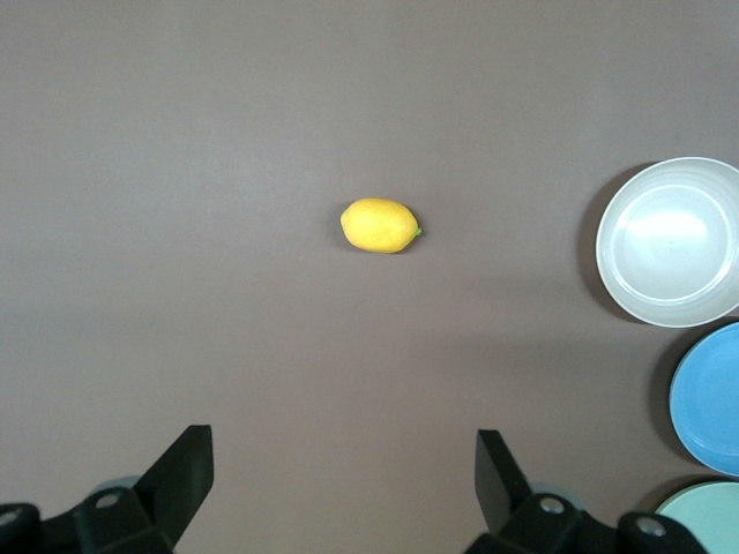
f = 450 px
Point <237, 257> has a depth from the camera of fifty-seven centimetres.
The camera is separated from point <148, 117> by fifty-five centimetres.
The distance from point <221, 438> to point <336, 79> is forty-eight centimetres.
